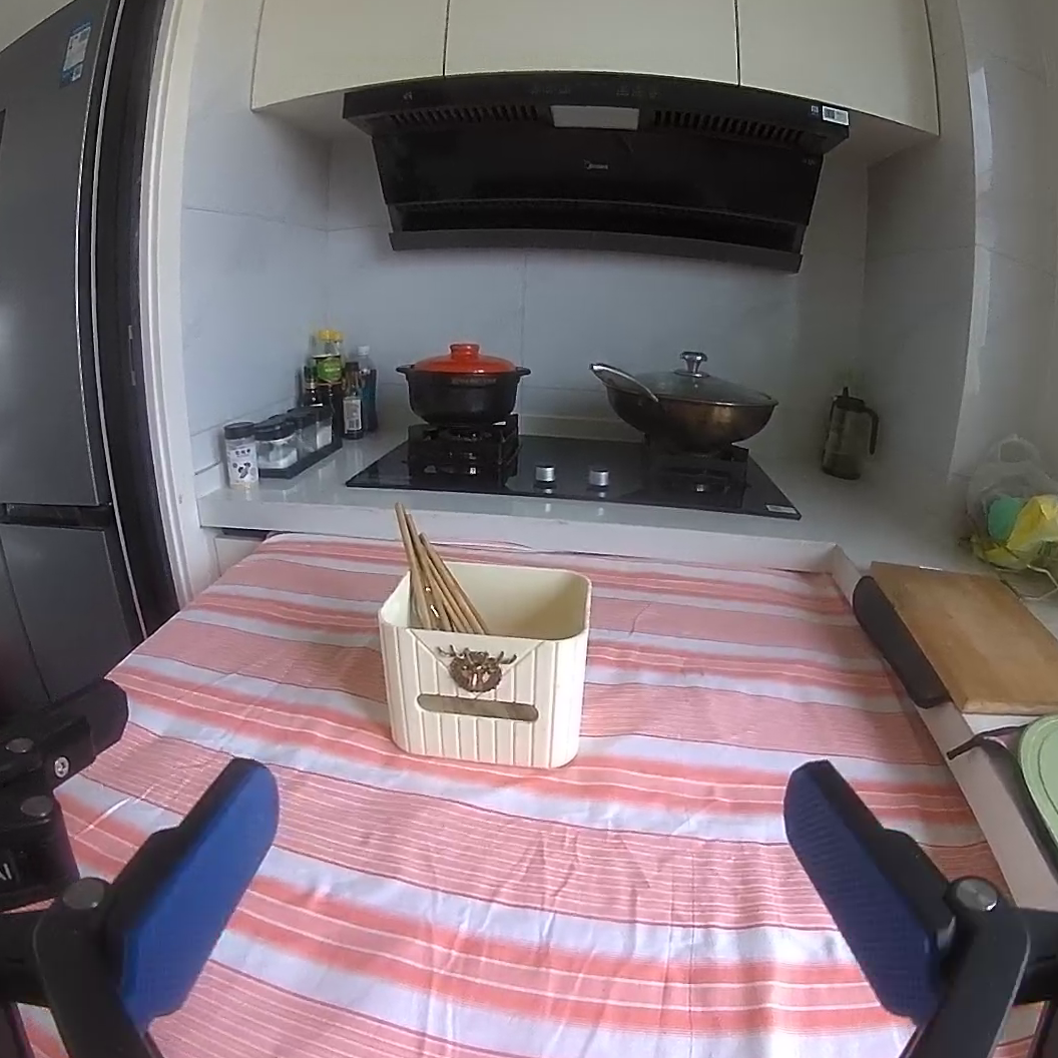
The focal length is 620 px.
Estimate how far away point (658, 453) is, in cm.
106.4
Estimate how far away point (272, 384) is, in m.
1.142
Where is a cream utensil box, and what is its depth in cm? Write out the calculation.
Pixel: (502, 698)
Endpoints: (382, 656), (584, 671)
Size in the image = √((584 - 382)² + (671 - 656)²) = 203 px
True size ≈ 15.6 cm
Distance from the camera = focal length · true size / size in the image = 620 · 15.6 / 203 = 47.6 cm
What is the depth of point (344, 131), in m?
1.064
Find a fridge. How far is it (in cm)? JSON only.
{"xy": [74, 603], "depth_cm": 101.6}
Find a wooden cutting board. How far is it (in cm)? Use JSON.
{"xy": [998, 662], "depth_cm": 49.3}
